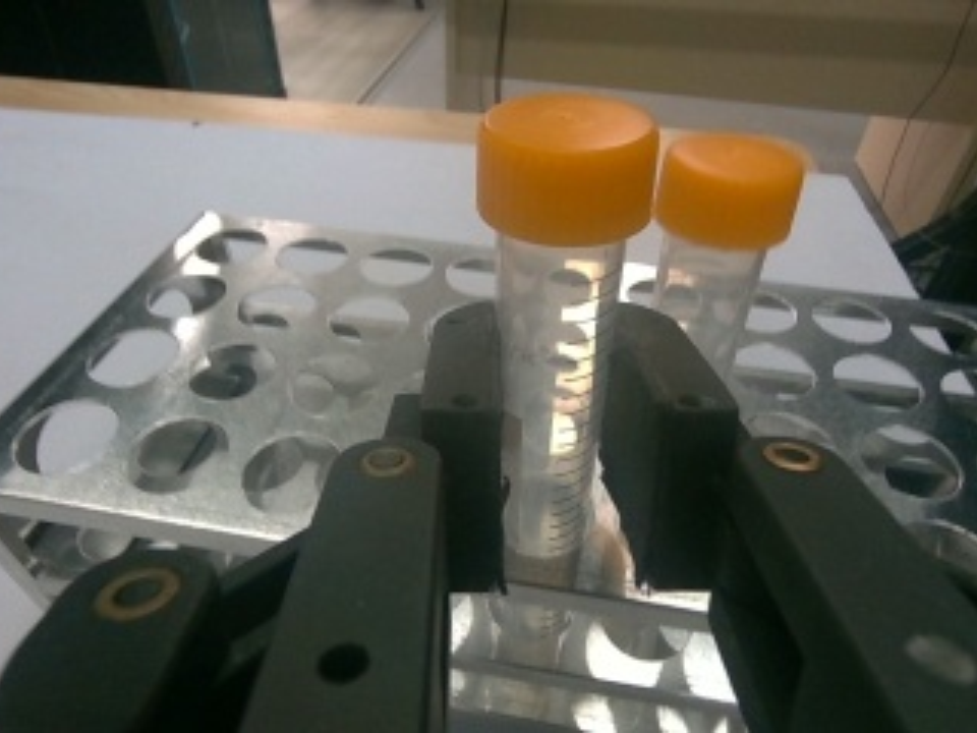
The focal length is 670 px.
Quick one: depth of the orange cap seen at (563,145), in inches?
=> Its depth is about 2.6 in.
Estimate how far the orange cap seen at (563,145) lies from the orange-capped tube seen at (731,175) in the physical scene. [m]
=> Around 0.041 m.
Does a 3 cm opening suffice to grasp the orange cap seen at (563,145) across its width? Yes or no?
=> Yes.
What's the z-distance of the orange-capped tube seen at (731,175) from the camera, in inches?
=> The camera is 3.8 in from the orange-capped tube seen at (731,175).
